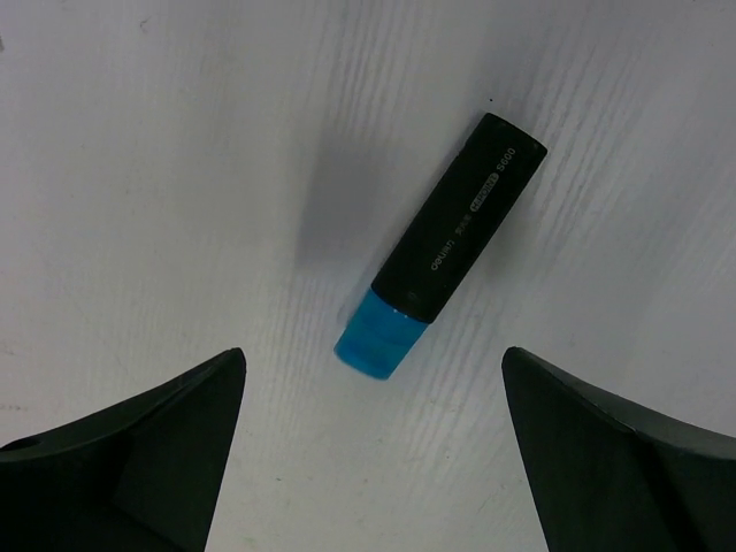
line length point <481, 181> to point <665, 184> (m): 0.065
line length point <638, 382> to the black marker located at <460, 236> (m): 0.102
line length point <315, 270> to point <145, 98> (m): 0.088
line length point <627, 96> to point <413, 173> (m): 0.074
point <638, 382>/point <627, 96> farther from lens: point <638, 382>
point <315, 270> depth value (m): 0.181
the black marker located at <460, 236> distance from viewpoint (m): 0.154
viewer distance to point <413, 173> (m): 0.163
